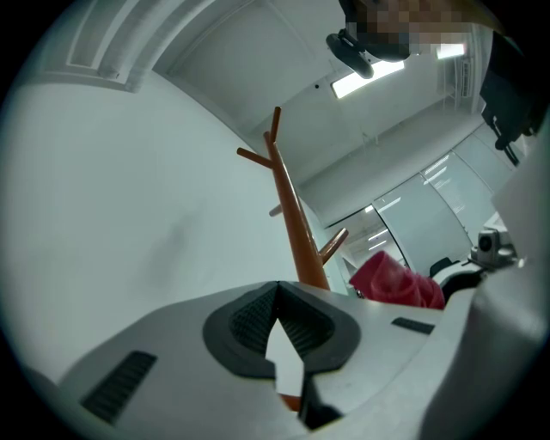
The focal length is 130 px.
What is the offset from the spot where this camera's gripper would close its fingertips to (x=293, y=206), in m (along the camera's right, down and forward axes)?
(0.016, -0.069, 0.055)

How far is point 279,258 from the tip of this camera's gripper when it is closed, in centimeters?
54.2

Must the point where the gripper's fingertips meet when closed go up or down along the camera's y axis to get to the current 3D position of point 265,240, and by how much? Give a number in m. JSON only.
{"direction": "down", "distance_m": 0.051}

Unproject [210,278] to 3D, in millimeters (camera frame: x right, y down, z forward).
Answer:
(-171, 163, 310)

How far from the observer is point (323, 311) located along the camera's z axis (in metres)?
0.060

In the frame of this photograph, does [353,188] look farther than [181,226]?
Yes

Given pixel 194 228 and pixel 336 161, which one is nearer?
pixel 194 228

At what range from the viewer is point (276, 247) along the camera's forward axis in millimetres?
658

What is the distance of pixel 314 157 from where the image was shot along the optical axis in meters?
2.201

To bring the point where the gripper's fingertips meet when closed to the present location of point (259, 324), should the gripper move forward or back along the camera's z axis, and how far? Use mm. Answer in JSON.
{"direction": "back", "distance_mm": 33}

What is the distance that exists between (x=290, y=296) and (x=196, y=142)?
739 mm

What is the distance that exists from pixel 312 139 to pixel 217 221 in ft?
6.961

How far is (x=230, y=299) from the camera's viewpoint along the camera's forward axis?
70mm

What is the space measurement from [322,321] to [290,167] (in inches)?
97.50

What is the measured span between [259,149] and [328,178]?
157.2 cm

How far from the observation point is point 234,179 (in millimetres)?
653

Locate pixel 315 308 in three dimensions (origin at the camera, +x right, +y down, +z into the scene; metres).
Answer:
(0.023, 0.051, 0.064)

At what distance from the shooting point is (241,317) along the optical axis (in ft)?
0.199

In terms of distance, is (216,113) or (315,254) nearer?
(315,254)

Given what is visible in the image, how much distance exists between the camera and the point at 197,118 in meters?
0.633

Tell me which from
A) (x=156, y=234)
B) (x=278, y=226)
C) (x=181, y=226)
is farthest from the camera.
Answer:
(x=278, y=226)

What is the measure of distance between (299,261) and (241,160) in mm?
887

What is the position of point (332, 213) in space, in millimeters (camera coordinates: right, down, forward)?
(1111, -96, 2394)

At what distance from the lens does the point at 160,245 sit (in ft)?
0.798

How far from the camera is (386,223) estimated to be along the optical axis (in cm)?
194.0

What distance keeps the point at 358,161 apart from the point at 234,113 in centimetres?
229.0

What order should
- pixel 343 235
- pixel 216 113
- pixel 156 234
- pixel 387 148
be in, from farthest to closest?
pixel 387 148, pixel 216 113, pixel 156 234, pixel 343 235
